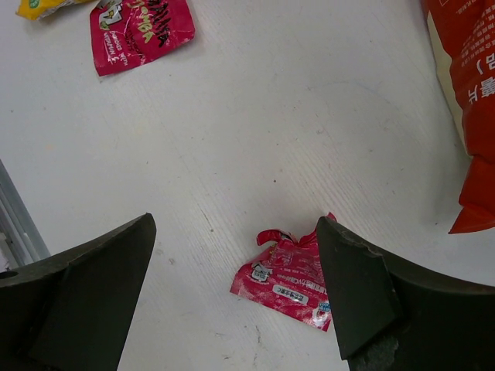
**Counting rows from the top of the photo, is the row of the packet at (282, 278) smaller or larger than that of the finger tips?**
The row number is larger for the packet at (282, 278).

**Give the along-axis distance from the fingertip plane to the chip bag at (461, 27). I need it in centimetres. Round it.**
Close to 15 centimetres.

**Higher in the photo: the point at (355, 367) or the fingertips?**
In the photo, the fingertips appear higher than the point at (355, 367).

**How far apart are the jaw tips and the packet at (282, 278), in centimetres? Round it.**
Approximately 13 centimetres.

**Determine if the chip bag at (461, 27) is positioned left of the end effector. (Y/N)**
N

